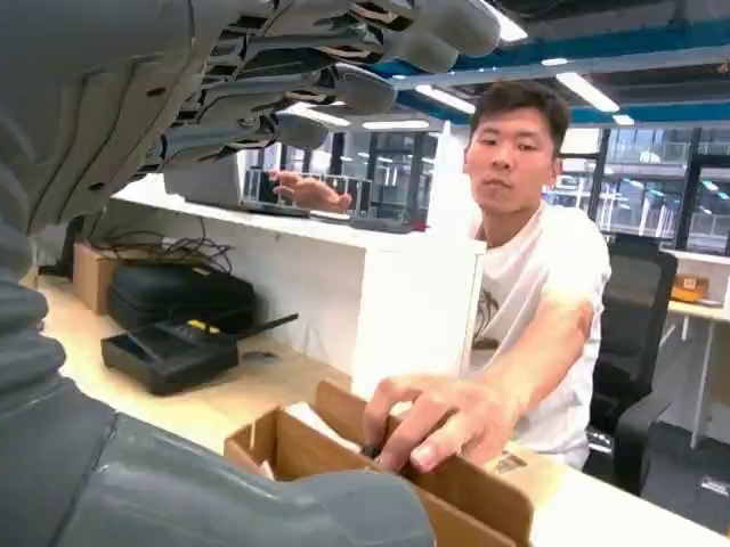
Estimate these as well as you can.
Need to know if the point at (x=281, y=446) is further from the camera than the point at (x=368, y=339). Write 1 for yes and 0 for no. 0
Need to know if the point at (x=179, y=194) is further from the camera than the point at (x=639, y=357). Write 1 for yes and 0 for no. 0
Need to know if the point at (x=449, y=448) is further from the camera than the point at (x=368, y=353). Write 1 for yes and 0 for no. 0
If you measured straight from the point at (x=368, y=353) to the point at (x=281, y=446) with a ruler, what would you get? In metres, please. 0.170 metres
